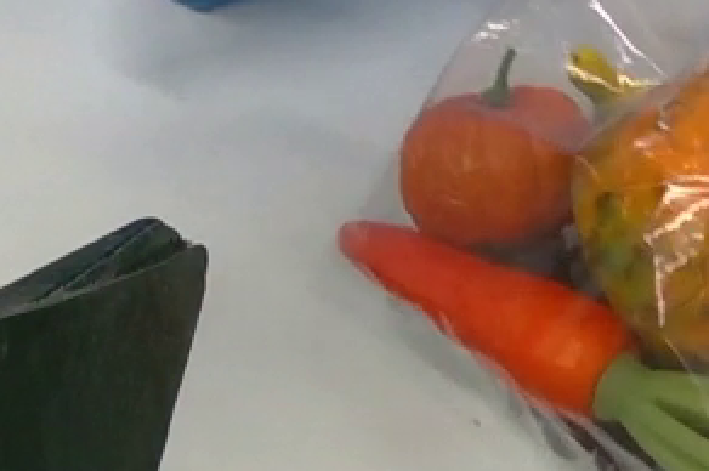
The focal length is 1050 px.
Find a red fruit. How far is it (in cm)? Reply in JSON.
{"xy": [494, 139], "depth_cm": 39.6}
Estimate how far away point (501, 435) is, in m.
0.432
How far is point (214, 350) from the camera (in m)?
0.496
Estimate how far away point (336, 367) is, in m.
0.471
